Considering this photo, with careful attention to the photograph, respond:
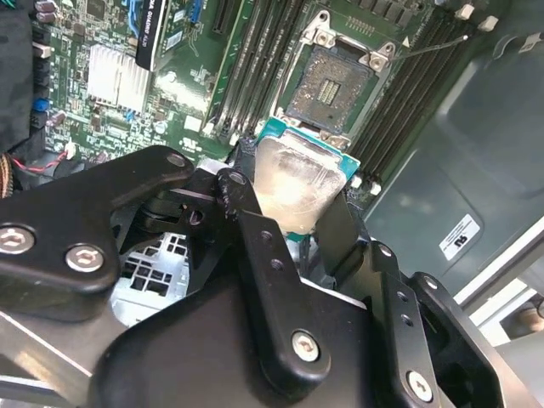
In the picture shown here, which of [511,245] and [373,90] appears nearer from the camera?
[511,245]

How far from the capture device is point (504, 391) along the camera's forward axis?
0.079 metres

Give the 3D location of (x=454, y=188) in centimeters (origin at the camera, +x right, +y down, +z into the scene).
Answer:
(12.9, -1.0, 23.5)

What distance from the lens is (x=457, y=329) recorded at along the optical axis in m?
0.094

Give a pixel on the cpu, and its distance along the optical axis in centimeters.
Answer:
(297, 183), 14.4 centimeters

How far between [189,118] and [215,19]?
0.082 m

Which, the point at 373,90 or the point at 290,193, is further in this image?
the point at 373,90

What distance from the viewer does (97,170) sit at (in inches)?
3.27

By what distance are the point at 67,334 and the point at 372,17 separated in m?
0.264

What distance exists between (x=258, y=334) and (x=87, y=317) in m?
0.031

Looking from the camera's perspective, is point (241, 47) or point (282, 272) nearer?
point (282, 272)

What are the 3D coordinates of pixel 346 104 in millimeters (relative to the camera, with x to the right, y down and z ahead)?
(62, -80, 275)

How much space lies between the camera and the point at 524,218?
173mm

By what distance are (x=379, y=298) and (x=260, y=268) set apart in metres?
0.037

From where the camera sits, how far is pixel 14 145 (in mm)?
266

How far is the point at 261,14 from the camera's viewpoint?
238 mm

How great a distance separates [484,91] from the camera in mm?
239

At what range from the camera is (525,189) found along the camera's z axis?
0.596ft
